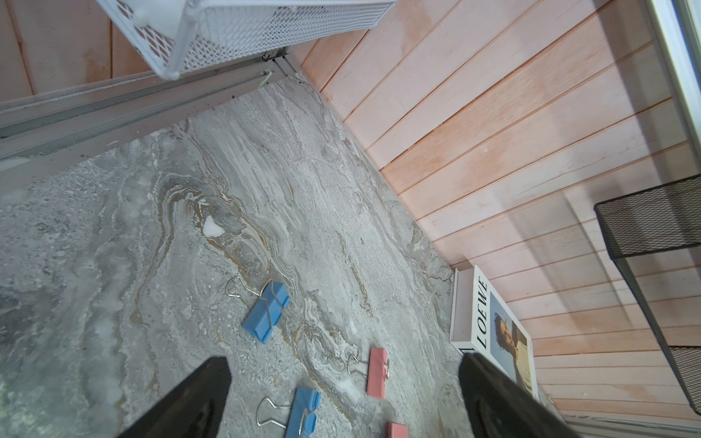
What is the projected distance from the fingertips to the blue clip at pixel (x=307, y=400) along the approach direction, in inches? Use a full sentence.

Counting only the direction the gripper points, the blue clip at pixel (x=307, y=400) is ahead of the jaw tips by 3.0in.

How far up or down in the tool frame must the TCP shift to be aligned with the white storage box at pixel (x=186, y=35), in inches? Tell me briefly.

It's 4.3in up.

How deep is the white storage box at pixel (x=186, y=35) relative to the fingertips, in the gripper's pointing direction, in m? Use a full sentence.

Along the gripper's pointing direction, the white storage box at pixel (x=186, y=35) lies ahead of the fingertips by 0.069m.

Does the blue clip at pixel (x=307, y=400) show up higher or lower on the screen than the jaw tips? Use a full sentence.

In the photo, the blue clip at pixel (x=307, y=400) appears lower than the jaw tips.

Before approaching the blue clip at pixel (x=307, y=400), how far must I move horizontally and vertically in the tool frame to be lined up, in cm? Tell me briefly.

It's 3.5cm left and 15.8cm down in the gripper's frame.

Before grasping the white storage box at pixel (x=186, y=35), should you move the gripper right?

nope

